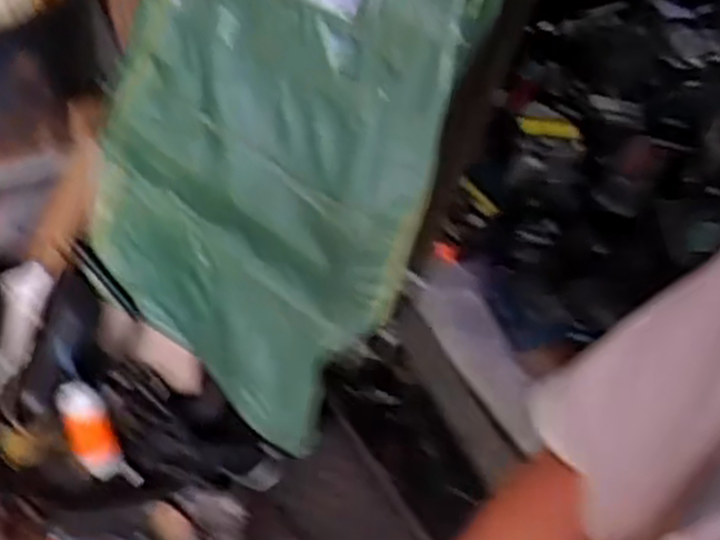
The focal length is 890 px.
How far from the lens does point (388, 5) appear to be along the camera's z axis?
1.23 meters

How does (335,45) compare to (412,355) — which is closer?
(335,45)

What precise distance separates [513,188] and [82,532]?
1.02 meters

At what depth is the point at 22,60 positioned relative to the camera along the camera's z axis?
1.50 meters

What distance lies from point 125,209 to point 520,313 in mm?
812

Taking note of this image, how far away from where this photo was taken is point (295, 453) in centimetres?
151.9

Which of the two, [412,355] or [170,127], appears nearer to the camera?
[170,127]

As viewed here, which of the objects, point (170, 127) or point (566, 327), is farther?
point (566, 327)

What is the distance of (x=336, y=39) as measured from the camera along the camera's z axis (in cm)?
121.4

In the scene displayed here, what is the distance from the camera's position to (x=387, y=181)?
1275 mm

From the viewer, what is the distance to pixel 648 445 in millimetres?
403

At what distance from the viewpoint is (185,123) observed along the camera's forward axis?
4.529 feet

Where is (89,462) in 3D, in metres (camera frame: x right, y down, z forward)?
(-0.450, 0.320, 1.466)

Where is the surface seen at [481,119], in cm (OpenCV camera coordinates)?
(22.2, -27.7, 163.6)

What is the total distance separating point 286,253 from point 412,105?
0.30 metres

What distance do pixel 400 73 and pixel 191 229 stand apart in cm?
46.3

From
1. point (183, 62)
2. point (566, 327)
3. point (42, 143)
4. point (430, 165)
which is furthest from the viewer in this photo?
point (566, 327)

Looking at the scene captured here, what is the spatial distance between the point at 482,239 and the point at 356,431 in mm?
499

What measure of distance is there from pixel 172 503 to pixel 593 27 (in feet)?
5.63

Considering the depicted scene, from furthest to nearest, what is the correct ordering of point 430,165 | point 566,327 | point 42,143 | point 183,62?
point 566,327 > point 42,143 > point 183,62 > point 430,165

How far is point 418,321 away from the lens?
5.648ft

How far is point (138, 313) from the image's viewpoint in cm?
156.5

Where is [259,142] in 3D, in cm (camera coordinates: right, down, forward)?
(-14.9, -18.9, 130.6)
